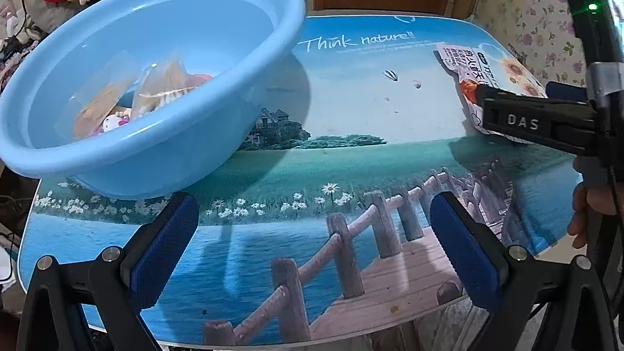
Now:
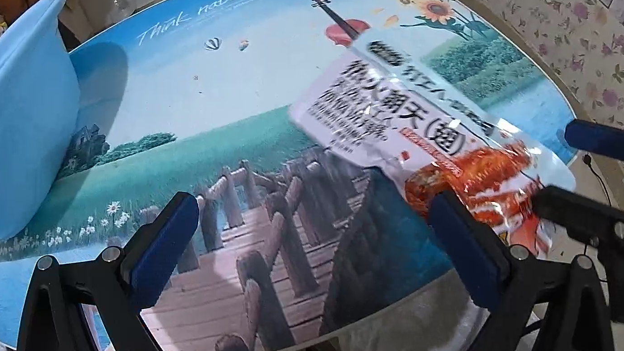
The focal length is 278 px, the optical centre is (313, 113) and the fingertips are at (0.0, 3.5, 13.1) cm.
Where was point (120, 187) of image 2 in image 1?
[336, 172]
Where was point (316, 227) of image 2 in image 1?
[491, 213]
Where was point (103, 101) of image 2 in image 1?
[280, 90]
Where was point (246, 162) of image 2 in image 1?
[445, 169]
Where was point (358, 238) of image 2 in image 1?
[510, 221]
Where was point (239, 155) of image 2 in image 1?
[442, 163]
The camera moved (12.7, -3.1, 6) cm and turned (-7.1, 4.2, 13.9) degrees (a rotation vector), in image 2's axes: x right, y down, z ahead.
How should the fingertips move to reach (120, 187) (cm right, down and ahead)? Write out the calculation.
Same point in image 1: (336, 172)
Lens distortion: too large to triangulate
Depth by eye: about 13.7 cm
Right of the camera: about -11.9 cm
Down from the camera: about 4.6 cm
Offset = (right, down, depth) - fingertips = (-11.9, 4.6, 13.7) - (0.0, 3.5, 13.1) = (-11.9, 1.1, 0.6) cm
Is that point where the fingertips would close? no
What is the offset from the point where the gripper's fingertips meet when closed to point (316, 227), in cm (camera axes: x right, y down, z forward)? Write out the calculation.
Same point in image 1: (491, 213)
Lens distortion: too large to triangulate
Depth by eye: about 11.8 cm
Right of the camera: about 0.1 cm
Down from the camera: about 5.1 cm
Offset = (right, down, depth) - fingertips = (0.1, 5.1, 11.8) - (0.0, 3.5, 13.1) = (0.1, 1.6, -1.3) cm
Is that point where the fingertips would close? maybe
